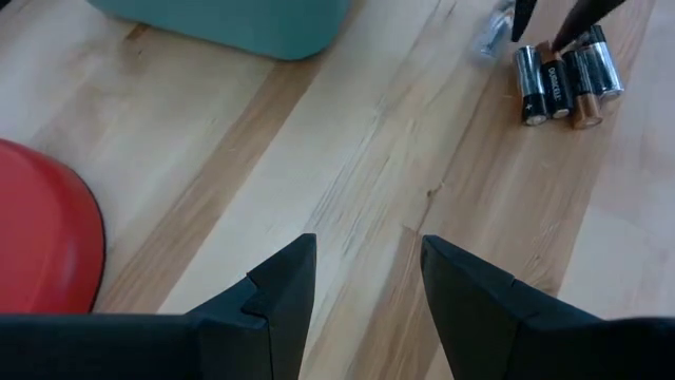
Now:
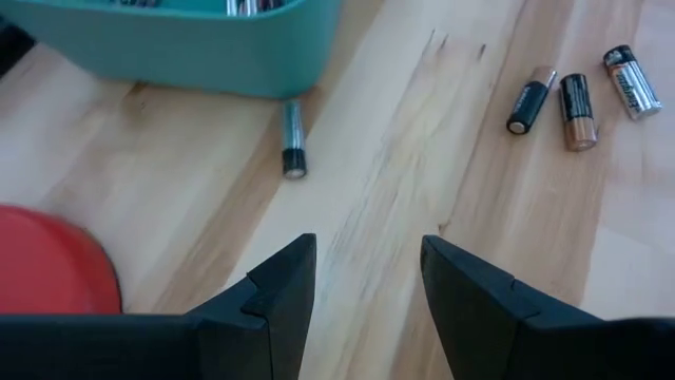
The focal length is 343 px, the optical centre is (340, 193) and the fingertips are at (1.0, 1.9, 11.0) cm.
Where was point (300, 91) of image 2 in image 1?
[306, 56]
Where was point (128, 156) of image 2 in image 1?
[121, 101]
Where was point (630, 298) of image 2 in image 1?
[610, 280]
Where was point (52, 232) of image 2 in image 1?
[42, 173]
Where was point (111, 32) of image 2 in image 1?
out of view
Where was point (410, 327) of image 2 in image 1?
[389, 289]
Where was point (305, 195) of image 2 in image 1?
[296, 152]
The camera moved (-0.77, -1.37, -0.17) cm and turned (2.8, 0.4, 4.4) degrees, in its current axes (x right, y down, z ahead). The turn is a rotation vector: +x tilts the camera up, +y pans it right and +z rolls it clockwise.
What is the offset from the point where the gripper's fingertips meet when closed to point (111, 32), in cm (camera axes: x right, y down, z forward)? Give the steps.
In image 1: out of view, so can't triangulate
Estimated depth ≈ 18.0 cm
Right of the camera ≈ -12.2 cm
Down from the camera ≈ -8.6 cm
From the fingertips = (right, down, depth) - fingertips = (-12.2, -8.6, 18.0) - (1.0, 1.9, 11.0) = (-13.2, -10.5, 7.0) cm
Is that point where the fingertips would close? no
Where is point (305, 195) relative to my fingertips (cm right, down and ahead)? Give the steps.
In image 1: (296, 152)
Lens distortion: small
Corrected for the turn = (296, 152) rotated by (-2.8, -0.4, -4.4) degrees = (291, 172)
Disparity in y = 172 - 195 = -23 px
Pixels from centre = 172 - 193 = -21 px
Depth = (focal length * move down - pixels from centre * move ahead) / disparity = (343 * (-1.37) - (-21) * (-0.17)) / (-23) = (-469.91 - 3.57) / (-23) = -473.48 / (-23) = 20.6 cm
Right of the camera = (x - centre x) * depth / focal length = (305 - 340) * 20.6 / 343 = -2.1 cm
Down from the camera = (y - centre y) * depth / focal length = (195 - 193) * 20.6 / 343 = 0.1 cm
From the fingertips = (right, down, depth) - fingertips = (-2.1, 0.1, 20.6) - (1.0, 1.9, 11.0) = (-3.1, -1.8, 9.6) cm
Is that point where the fingertips would close? no
